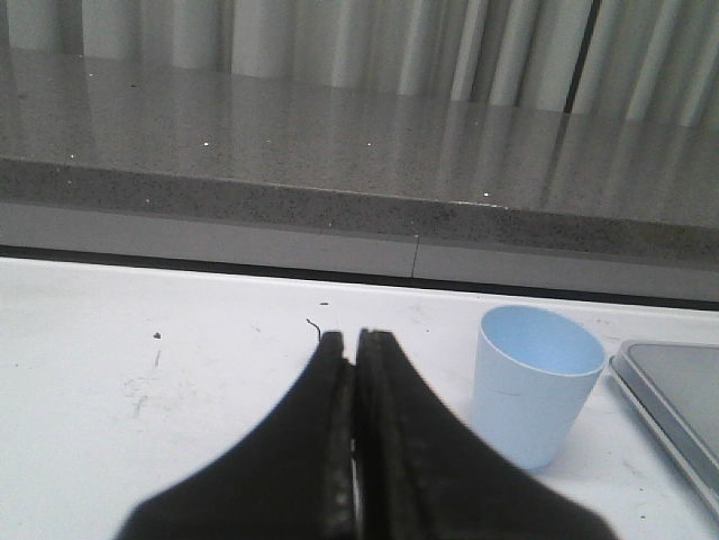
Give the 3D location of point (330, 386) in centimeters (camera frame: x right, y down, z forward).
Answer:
(-0.5, 2.5, 9.6)

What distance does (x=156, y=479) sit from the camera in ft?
1.02

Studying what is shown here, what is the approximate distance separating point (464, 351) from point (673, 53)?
37.81 inches

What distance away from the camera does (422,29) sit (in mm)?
1054

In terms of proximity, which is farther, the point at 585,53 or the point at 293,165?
the point at 585,53

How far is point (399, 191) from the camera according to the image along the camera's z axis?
0.53 metres

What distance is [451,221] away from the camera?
0.53 metres

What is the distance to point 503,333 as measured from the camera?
37.9cm

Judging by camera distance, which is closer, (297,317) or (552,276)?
(297,317)

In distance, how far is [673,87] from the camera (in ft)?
3.75

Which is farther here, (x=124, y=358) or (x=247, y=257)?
(x=247, y=257)

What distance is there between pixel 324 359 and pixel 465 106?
3.324 feet

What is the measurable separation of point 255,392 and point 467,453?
0.33 metres

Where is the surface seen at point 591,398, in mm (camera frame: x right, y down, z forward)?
(178, 119, 429)

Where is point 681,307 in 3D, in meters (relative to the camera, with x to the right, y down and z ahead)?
(0.350, 0.068, 0.606)

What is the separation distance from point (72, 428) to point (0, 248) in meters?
0.27

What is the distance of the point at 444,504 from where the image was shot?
61 millimetres

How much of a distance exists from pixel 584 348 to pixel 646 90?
957 millimetres

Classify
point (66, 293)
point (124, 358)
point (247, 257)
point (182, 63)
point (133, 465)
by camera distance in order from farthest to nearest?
1. point (182, 63)
2. point (247, 257)
3. point (66, 293)
4. point (124, 358)
5. point (133, 465)

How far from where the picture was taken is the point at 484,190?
1.858 ft

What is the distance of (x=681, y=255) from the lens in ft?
1.82

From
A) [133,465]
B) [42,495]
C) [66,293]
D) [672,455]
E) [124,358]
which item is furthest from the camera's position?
[66,293]
